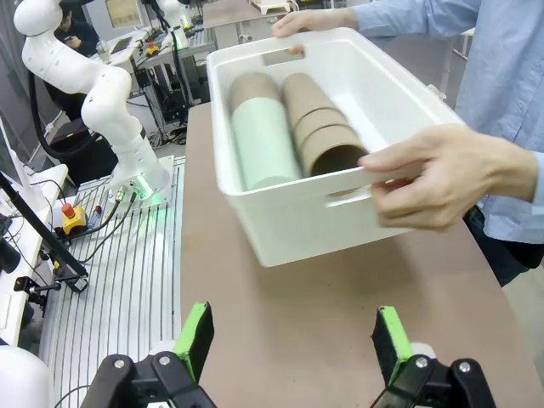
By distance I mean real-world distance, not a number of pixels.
> Straight-line distance, the spot at pixel (422, 249) to the spot at pixel (178, 51)? A rough figure will do. Reply in plain English.
2.24 meters or so.
> For the spot at pixel (461, 206) and the spot at pixel (155, 206), whose distance to the camera is larger? Reply in plain English.
The spot at pixel (155, 206), I'd say.
> Give an estimate of the distance between the spot at pixel (176, 36) and the spot at pixel (461, 206). A rough figure will do. Reply in plain English.
Approximately 2.44 meters.
